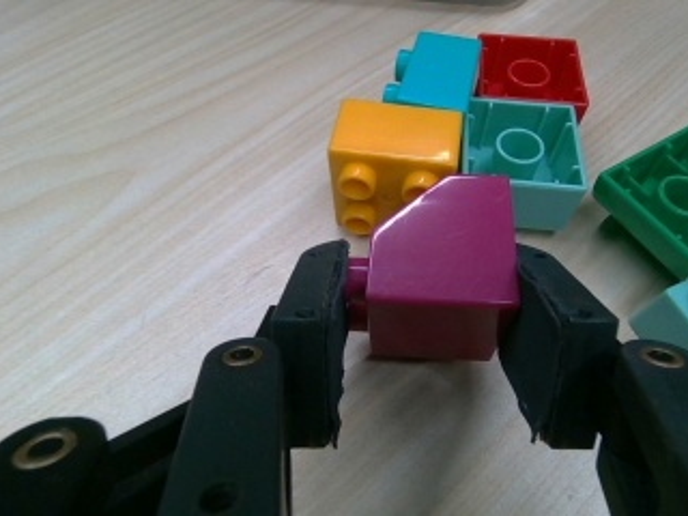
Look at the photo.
A gripper closing on the magenta brick located at (439, 271) needs an opening of about 3.3 cm.
The depth of the wooden bench located at (123, 140) is 15.8 cm.
From the viewpoint of this photo, the magenta brick located at (439, 271) is 8.7 cm away.
The actual distance between the orange brick located at (390, 158) and the magenta brick located at (439, 271) is close to 3.8 cm.
